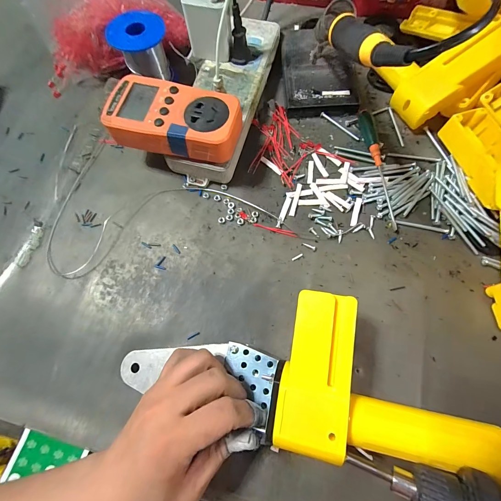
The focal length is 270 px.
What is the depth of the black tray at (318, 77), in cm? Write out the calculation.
Endpoints: (312, 29), (312, 116)
Actual size ≈ 11.0 cm
Size in pixels = 116 - 29 = 87 px
Distance from the camera = focal length × actual size / size in pixels = 270 × 11.0 / 87 = 34.1 cm
